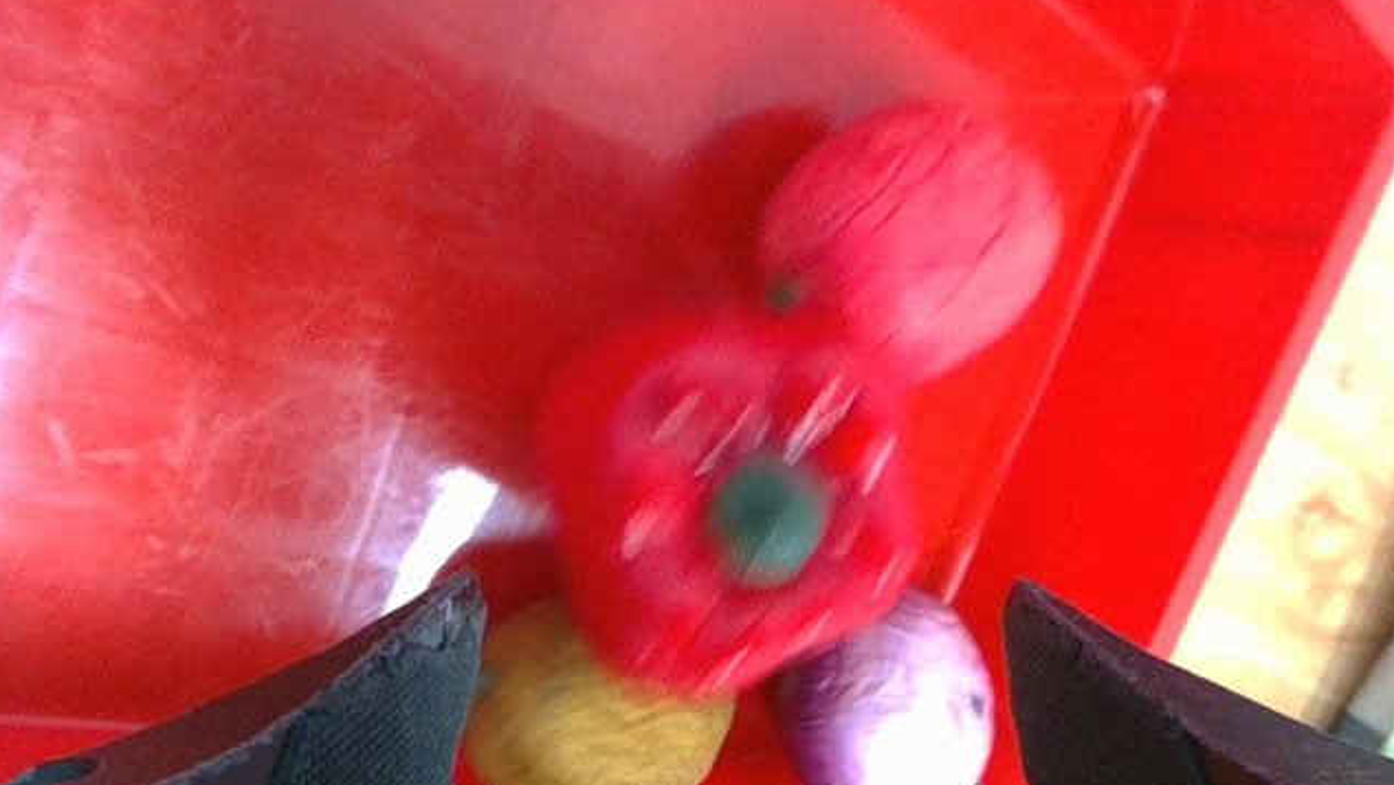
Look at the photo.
Is the red pepper located at <724, 416> more than 20 centimetres in width?

no

Pick the farther one: the red pepper located at <724, 416> or the yellow fruit located at <594, 750>.

the yellow fruit

